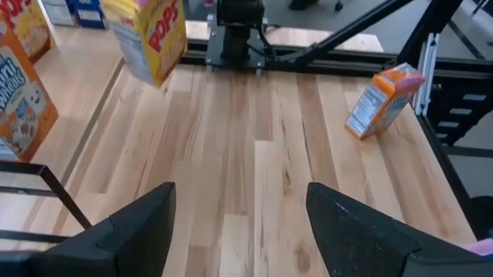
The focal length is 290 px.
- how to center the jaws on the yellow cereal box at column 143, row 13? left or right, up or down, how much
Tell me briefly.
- Slide 0.079 metres to the left and 0.081 metres up.
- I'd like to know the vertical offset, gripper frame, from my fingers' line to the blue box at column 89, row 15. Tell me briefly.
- Just 0.096 metres up.
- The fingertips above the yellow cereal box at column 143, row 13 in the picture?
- No.
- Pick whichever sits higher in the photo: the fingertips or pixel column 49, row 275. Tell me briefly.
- In the photo, the fingertips appear higher than pixel column 49, row 275.
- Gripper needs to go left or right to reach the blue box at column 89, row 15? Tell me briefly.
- That's left.
